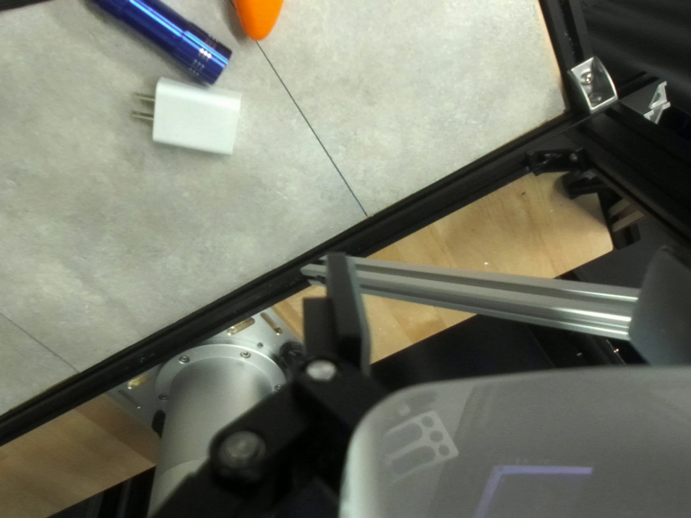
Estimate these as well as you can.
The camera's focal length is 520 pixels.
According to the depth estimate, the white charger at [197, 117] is 12.6 inches from the camera.
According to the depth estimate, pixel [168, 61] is 12.7 inches from the camera.
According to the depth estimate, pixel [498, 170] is 15.0 inches from the camera.
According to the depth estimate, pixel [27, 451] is 20.1 inches from the camera.
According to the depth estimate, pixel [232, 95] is 12.6 inches from the camera.
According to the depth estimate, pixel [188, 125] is 12.7 inches from the camera.
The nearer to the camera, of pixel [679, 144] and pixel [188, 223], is pixel [679, 144].
